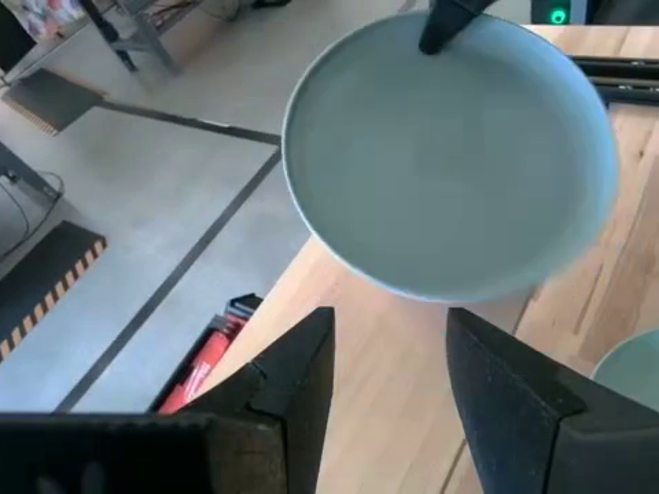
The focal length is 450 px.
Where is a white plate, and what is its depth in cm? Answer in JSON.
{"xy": [449, 146], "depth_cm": 27.2}
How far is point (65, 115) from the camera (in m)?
3.35
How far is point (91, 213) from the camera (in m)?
2.44
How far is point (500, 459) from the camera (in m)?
0.08
